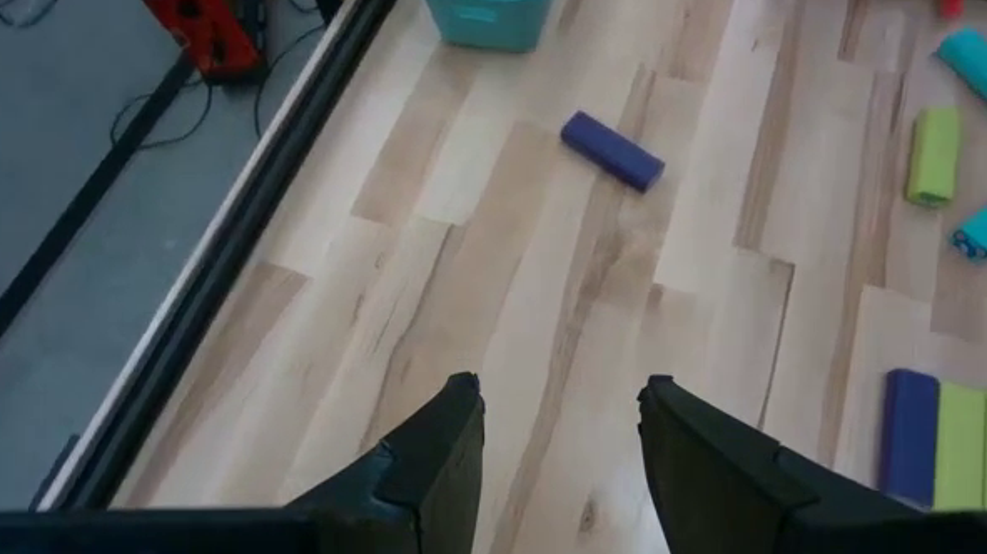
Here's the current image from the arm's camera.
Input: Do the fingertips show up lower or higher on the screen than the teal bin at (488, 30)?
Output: The fingertips are lower in the shot.
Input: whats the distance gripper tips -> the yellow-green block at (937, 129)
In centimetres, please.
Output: Straight-line range from the fingertips to the yellow-green block at (937, 129): 41.8 centimetres.
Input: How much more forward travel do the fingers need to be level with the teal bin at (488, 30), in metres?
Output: Depth-wise, along the approach, the teal bin at (488, 30) lies in front of the fingers by 0.365 metres.
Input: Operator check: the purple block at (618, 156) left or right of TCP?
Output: Compared with the jaws, the purple block at (618, 156) is off to the right.
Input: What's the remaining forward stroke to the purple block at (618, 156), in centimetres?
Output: The approach-axis offset between the TCP and the purple block at (618, 156) is 29.8 centimetres.
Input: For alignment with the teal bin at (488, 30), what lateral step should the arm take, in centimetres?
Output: To line the gripper up with the teal bin at (488, 30), it needs to move 3.1 centimetres to the left.
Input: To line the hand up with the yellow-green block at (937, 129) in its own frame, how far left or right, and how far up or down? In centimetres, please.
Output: The in-plane displacement from the gripper axis to the yellow-green block at (937, 129) amounts to 28.7 centimetres to the right and 4.3 centimetres up.
